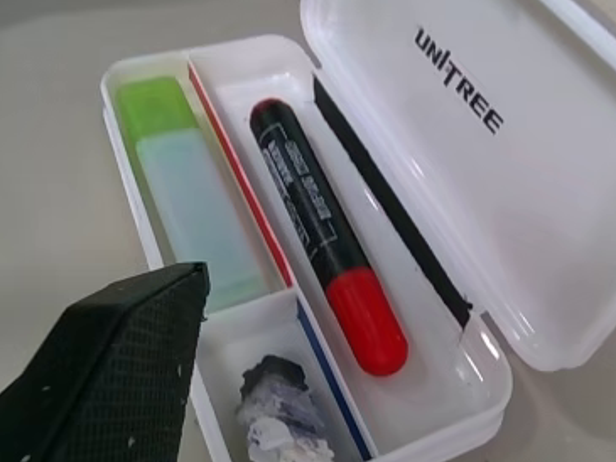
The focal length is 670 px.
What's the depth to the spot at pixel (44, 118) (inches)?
11.4 inches
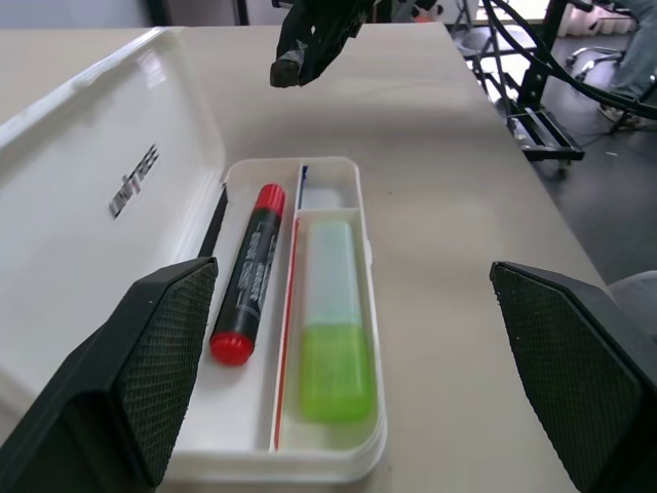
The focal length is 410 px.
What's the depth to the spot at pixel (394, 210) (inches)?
8.7 inches
